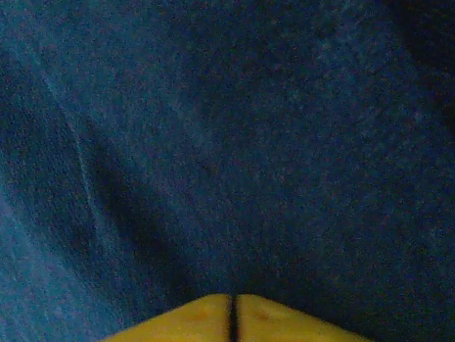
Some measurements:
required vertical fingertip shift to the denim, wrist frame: 4.3 cm up
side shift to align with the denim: 1.5 cm left
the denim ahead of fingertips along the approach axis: 1.7 cm
